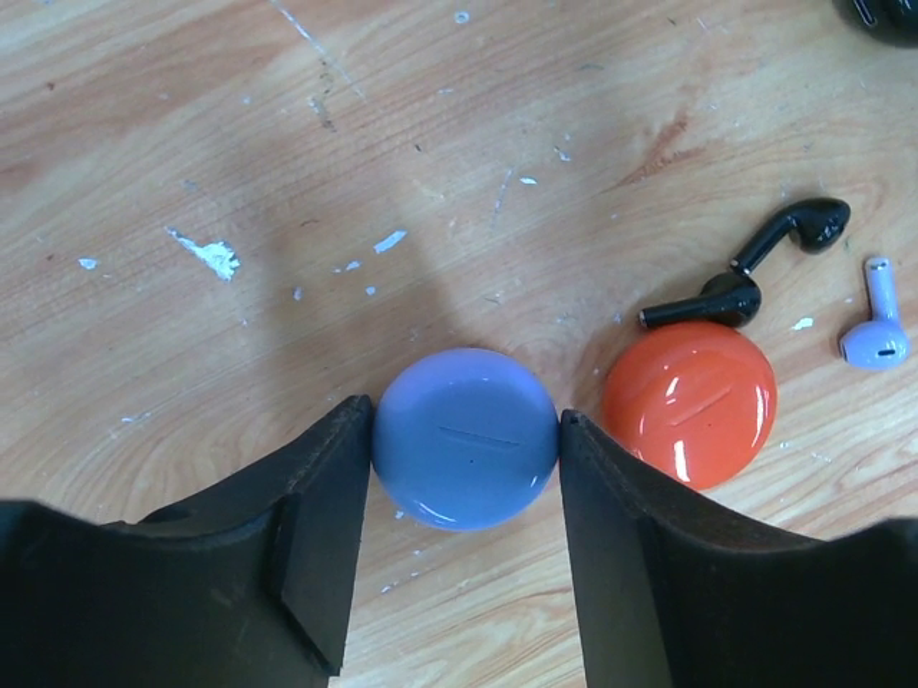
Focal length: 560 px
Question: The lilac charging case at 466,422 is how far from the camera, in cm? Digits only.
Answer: 13.6

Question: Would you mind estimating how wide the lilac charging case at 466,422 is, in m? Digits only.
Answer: 0.046

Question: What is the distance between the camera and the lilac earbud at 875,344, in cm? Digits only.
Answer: 16.3

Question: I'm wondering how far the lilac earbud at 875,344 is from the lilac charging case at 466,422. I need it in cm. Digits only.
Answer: 12.4

